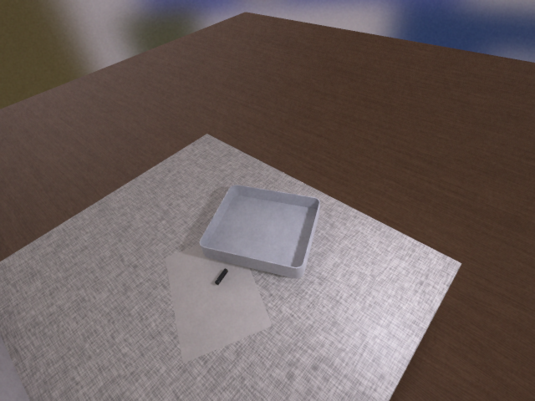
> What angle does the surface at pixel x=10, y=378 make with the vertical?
about 0 deg
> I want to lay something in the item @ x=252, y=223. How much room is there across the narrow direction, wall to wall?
about 31 cm
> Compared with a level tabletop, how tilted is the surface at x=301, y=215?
about 0 deg
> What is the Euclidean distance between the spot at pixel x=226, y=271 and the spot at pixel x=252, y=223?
about 22 cm
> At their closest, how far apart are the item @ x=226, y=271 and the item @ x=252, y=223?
about 3 cm
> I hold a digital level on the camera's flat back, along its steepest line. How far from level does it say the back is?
about 44 deg
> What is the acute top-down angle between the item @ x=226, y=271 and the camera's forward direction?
about 35 deg
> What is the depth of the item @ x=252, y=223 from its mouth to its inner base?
about 6 cm
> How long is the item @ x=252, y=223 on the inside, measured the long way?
about 36 cm
